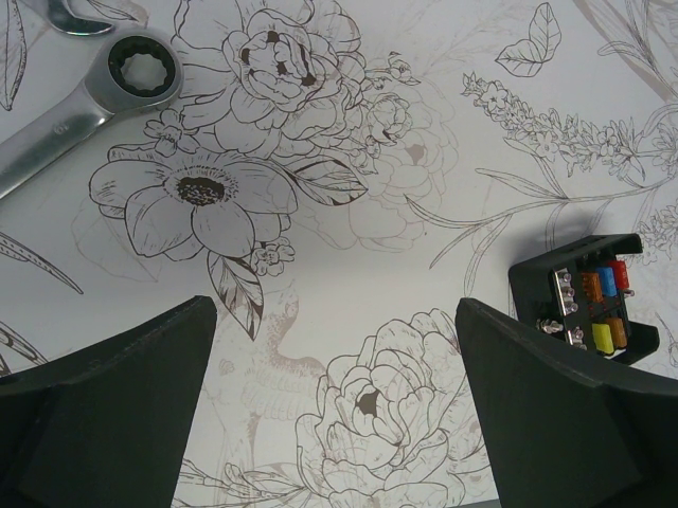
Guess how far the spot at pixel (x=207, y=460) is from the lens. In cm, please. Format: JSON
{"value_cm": 21.5}
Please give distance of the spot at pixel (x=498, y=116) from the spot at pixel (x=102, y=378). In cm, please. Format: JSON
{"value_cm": 27.5}
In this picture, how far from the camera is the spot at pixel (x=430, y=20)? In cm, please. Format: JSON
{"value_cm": 25.7}
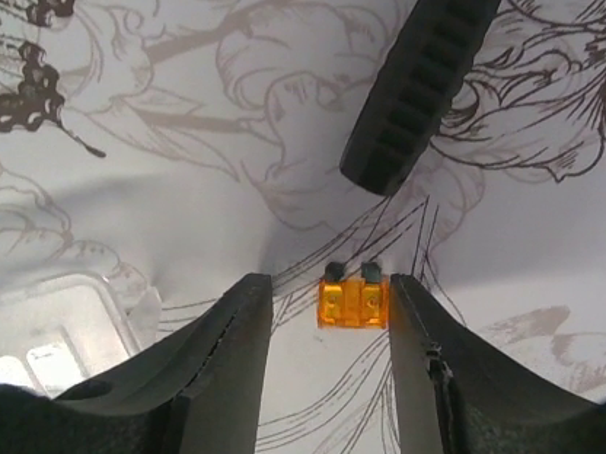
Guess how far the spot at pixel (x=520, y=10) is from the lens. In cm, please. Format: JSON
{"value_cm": 12.2}
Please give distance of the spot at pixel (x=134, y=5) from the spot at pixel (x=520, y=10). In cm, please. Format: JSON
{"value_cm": 8.5}
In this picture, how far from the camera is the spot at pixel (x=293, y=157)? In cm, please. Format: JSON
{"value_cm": 13.8}
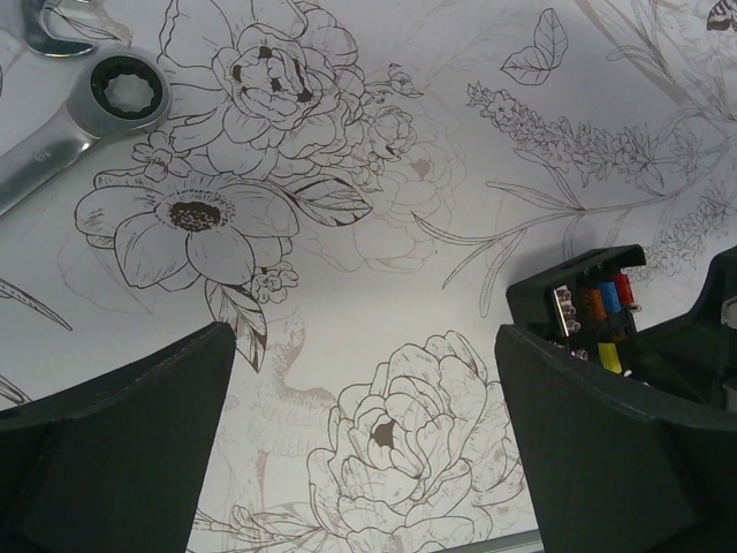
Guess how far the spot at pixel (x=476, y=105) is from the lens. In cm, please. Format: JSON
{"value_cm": 28.0}
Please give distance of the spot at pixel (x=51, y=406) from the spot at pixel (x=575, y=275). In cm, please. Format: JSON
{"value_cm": 26.7}
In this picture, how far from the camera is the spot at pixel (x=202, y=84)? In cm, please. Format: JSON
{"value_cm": 22.1}
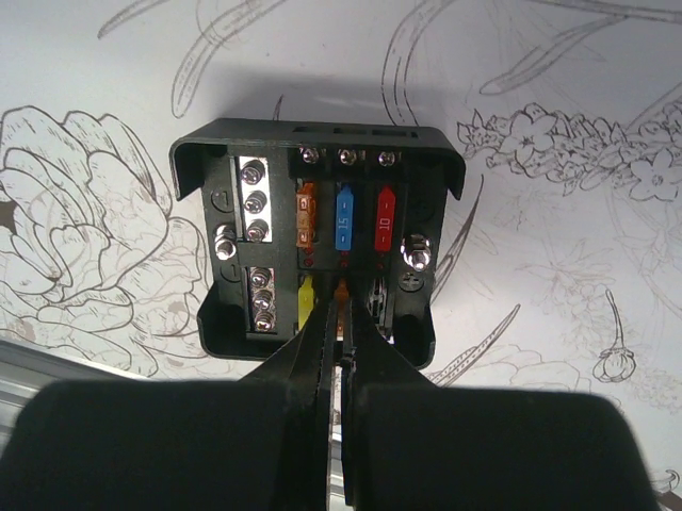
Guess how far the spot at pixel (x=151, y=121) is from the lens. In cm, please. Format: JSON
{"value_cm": 15.3}
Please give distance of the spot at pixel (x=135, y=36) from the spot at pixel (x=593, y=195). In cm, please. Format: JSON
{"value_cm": 17.3}
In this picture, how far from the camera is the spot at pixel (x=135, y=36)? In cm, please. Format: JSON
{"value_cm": 13.9}
